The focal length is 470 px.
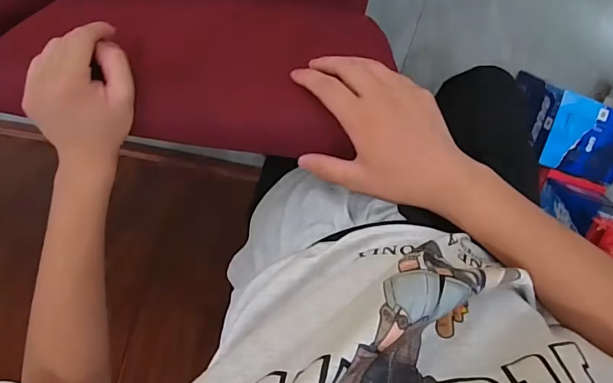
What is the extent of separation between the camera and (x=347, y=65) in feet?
1.237

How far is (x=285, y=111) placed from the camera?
383mm

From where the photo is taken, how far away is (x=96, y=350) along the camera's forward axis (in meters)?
0.336

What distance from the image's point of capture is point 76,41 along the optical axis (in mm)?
306

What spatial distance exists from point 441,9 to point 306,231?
1094 millimetres

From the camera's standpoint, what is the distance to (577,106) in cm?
110.0

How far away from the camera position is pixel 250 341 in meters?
0.280

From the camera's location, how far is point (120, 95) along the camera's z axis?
0.337 meters

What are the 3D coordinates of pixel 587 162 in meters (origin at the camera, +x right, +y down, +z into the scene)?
(0.774, -0.099, 1.150)

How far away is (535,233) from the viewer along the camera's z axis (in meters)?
0.310

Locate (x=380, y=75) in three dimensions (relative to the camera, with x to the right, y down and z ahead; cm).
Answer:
(5.7, -9.4, 36.9)

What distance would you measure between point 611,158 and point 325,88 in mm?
1156

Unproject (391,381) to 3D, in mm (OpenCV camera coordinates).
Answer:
(43, 101, 234)

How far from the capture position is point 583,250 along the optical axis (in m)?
0.299
